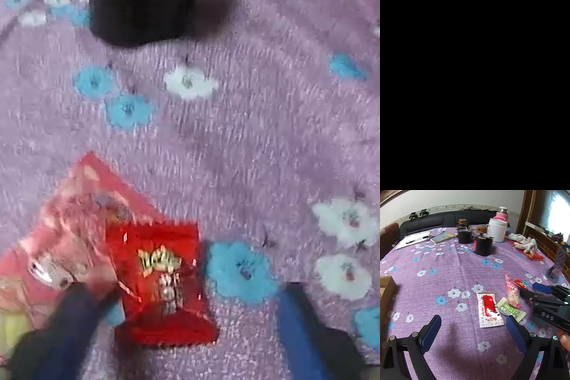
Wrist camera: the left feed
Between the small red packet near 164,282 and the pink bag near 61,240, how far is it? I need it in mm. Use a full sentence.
The direct distance between the pink bag near 61,240 and the small red packet near 164,282 works out to 37 mm.
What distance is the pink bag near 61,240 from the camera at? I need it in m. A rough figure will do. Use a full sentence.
The pink bag near 61,240 lies at roughly 0.14 m from the camera.
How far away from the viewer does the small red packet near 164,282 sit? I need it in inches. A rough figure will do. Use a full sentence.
Along the camera's viewing axis, the small red packet near 164,282 is 5 in out.
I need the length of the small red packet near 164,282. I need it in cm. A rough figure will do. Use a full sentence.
The span of the small red packet near 164,282 along its longest direction is 4 cm.
